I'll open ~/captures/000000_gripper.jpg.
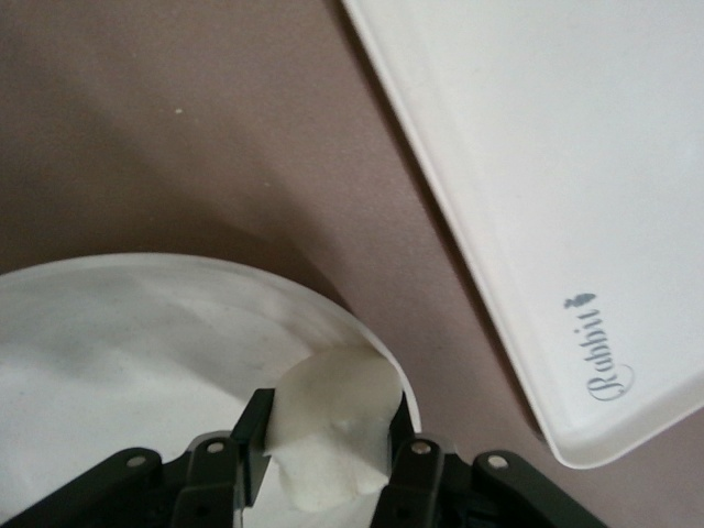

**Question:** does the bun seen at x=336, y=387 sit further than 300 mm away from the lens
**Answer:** No

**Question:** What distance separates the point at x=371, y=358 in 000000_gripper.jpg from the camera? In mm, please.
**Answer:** 152

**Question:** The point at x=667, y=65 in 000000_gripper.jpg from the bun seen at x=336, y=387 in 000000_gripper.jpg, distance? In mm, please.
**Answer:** 165

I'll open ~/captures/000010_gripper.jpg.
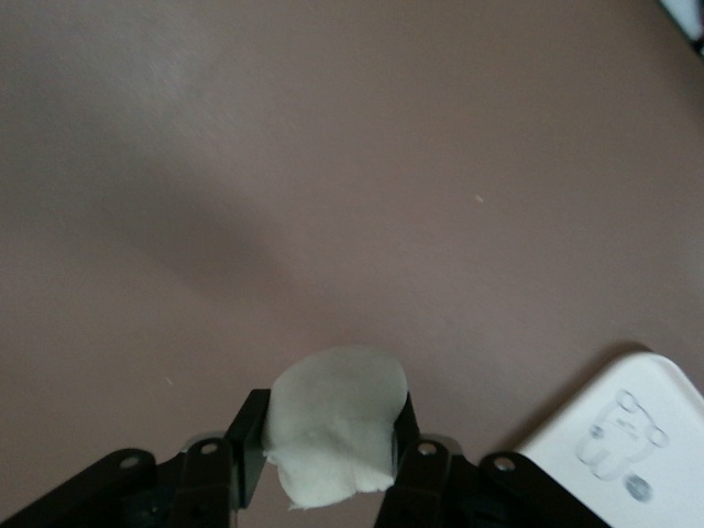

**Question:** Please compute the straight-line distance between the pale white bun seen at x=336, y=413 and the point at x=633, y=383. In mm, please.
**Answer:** 283

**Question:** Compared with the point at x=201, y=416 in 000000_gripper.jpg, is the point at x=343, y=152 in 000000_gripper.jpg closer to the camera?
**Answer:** Yes

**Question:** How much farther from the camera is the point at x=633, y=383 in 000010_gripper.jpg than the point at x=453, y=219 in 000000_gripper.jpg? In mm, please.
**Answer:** 162

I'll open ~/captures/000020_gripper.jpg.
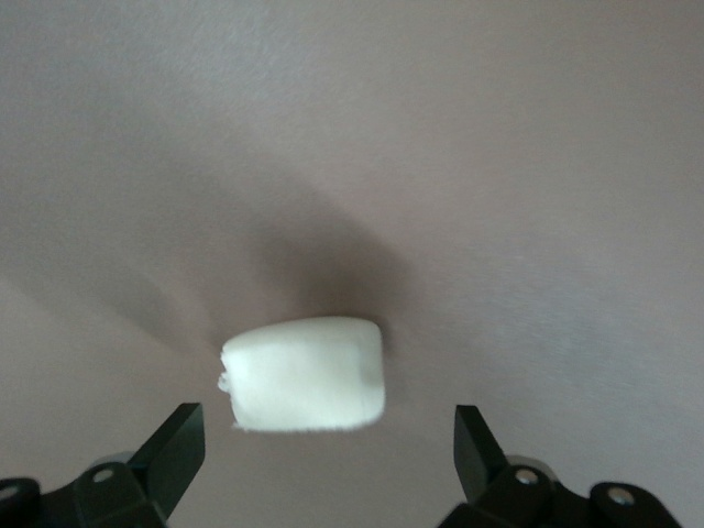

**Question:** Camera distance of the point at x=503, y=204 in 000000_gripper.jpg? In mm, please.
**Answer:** 161

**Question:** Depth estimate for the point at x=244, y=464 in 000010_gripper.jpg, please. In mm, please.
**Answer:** 123

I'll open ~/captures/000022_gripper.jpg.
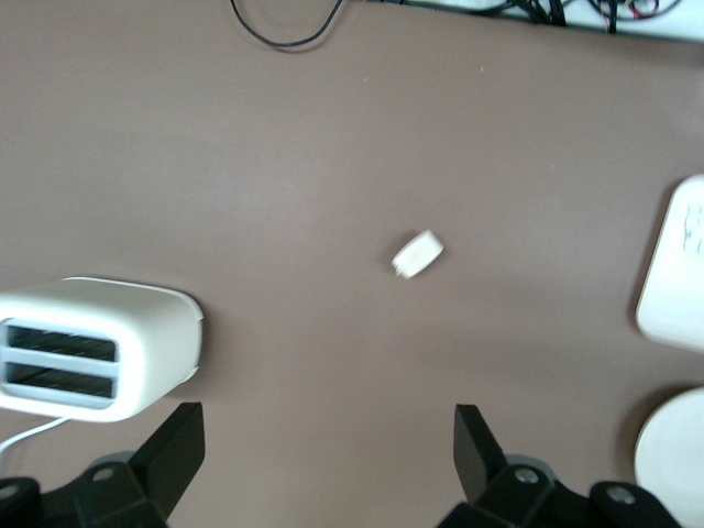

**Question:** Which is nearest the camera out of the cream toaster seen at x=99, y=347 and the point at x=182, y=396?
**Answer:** cream toaster seen at x=99, y=347

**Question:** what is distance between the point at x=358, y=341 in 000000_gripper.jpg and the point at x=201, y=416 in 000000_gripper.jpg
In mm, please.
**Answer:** 69

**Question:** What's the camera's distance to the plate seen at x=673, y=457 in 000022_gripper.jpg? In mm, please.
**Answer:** 593

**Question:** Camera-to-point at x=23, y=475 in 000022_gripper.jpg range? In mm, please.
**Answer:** 656

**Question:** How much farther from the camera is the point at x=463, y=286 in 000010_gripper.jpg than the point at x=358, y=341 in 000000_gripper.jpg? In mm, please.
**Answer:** 138

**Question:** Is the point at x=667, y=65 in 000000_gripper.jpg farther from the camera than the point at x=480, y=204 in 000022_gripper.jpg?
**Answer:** No

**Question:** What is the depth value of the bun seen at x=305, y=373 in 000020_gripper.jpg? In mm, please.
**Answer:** 170

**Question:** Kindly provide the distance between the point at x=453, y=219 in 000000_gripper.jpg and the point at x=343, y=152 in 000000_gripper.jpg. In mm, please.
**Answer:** 47

